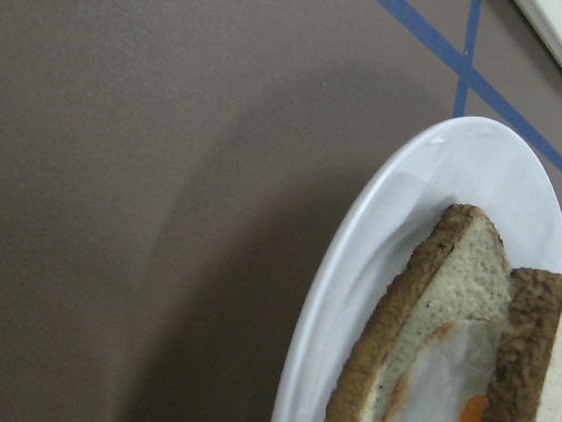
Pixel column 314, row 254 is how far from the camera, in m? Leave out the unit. 0.175
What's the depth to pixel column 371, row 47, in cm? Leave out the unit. 19.4
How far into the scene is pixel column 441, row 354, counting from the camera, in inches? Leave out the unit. 7.2
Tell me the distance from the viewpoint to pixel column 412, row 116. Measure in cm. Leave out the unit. 21.5
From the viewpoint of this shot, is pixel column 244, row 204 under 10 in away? yes
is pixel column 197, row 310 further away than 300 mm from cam no
